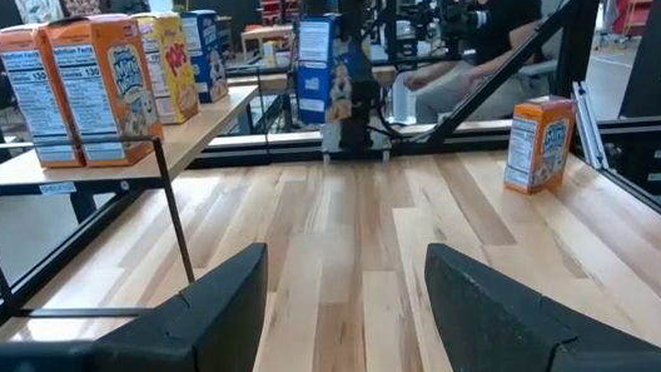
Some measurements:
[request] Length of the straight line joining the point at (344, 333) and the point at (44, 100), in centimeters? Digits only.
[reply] 32.7
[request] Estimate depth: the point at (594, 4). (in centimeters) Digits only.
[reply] 63.6
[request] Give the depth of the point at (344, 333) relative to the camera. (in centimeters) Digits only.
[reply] 35.6
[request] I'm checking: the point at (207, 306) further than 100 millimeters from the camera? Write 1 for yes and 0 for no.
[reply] 0
